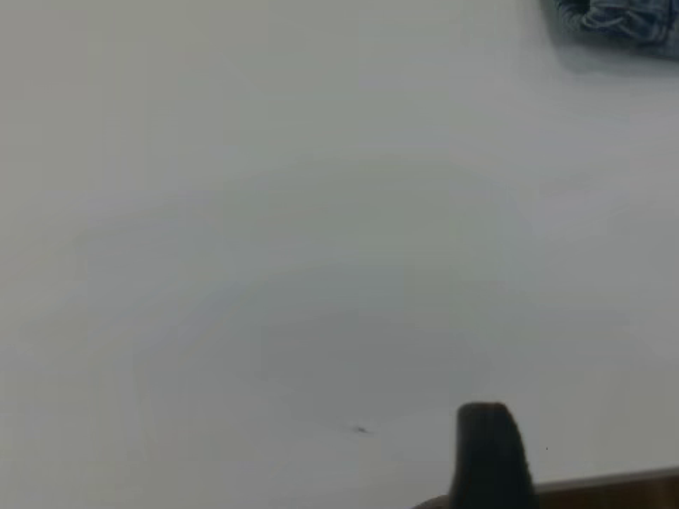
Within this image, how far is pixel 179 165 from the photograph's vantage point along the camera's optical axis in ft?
1.548

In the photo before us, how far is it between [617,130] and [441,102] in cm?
9.7

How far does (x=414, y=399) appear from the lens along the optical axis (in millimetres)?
395

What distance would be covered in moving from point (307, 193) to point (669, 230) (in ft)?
0.609

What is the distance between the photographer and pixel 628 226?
434mm

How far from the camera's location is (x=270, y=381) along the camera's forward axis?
0.405 m

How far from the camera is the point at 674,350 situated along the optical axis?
398 mm

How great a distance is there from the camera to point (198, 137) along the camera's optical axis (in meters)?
0.481

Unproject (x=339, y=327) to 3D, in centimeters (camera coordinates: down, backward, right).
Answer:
(3.6, -41.6, 0.0)

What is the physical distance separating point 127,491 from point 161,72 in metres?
0.244

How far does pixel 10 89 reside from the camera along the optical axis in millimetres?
509

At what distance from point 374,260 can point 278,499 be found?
0.418 feet

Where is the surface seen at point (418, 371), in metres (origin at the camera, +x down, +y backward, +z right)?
(0.055, -0.402, 0.037)

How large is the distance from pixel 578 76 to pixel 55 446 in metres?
0.335

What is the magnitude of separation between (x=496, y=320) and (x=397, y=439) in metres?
0.076

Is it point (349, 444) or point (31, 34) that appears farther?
point (31, 34)

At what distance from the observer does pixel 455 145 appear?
467 mm

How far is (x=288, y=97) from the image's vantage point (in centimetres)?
49.0

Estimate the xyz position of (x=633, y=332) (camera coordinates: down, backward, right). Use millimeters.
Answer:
(37, -404, 138)
